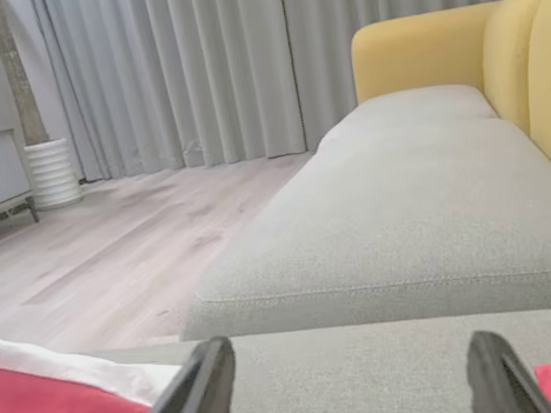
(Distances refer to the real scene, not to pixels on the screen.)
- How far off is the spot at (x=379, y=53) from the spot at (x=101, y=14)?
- about 2.1m
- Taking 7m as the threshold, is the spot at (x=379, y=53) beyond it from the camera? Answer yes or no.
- no
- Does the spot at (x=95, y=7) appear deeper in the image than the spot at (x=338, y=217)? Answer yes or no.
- yes
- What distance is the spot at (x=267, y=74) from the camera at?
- about 4.0m
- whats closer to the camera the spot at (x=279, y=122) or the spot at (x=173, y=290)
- the spot at (x=173, y=290)
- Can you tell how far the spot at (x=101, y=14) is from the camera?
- about 4.1m
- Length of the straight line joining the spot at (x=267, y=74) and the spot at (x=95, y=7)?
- about 1.2m
